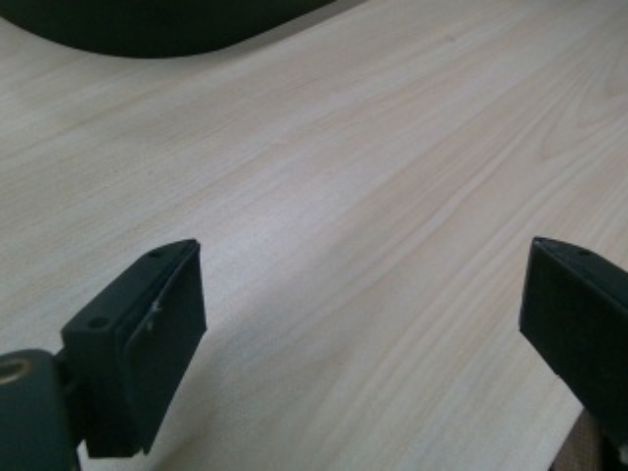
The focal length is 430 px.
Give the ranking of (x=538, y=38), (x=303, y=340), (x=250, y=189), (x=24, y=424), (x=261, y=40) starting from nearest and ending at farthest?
(x=24, y=424) → (x=303, y=340) → (x=250, y=189) → (x=261, y=40) → (x=538, y=38)

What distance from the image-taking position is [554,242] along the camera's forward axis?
90 mm

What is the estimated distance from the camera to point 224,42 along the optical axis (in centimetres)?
18.3

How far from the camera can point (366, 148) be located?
0.588 ft

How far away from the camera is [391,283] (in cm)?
15.3

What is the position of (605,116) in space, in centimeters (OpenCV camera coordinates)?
(16.0, -6.5, 22.9)

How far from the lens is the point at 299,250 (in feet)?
0.495

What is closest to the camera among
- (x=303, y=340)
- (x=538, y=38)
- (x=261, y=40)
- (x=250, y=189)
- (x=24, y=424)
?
(x=24, y=424)

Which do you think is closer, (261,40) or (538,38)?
(261,40)

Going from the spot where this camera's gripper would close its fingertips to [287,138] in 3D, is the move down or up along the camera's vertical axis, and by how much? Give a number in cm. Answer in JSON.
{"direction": "up", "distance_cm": 4.7}

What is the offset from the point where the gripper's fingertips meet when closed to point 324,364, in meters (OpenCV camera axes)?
(-0.008, 0.033, 0.022)

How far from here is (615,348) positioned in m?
0.070

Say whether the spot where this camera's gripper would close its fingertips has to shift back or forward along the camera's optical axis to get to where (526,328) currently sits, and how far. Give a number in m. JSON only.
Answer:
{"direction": "back", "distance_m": 0.018}

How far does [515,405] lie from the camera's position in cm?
14.3

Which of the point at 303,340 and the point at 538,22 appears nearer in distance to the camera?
the point at 303,340

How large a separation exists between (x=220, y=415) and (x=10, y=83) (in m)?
0.138

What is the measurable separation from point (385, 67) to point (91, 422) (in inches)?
7.48

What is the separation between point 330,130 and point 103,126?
87 mm

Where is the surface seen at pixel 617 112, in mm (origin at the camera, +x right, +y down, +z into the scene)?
(170, -69, 234)

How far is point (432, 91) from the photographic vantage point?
206mm

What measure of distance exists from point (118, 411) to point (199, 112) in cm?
12.7

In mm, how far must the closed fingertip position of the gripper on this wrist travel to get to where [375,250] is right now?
46

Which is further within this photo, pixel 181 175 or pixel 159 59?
pixel 159 59

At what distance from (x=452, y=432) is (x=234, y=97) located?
0.485 feet

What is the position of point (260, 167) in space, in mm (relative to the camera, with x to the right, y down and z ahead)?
(-20, -26, 163)

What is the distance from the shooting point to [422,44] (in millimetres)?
221

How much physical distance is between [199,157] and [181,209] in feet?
0.074
